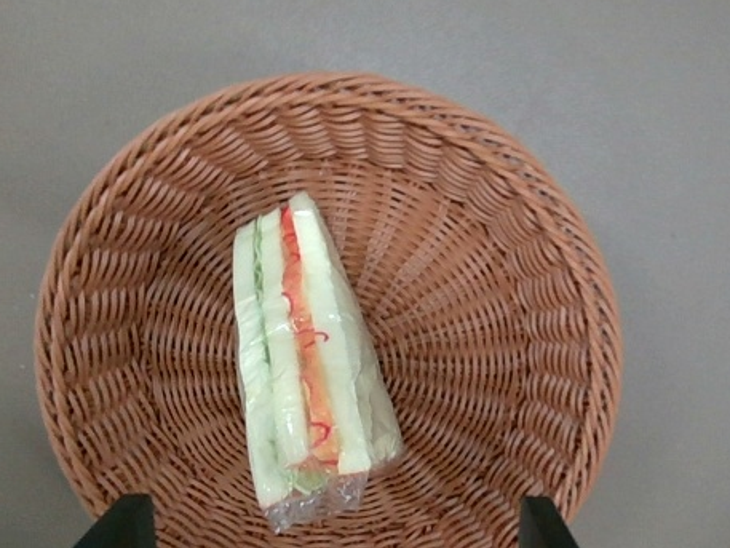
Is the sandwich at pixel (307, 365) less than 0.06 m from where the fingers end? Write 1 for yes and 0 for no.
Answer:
0
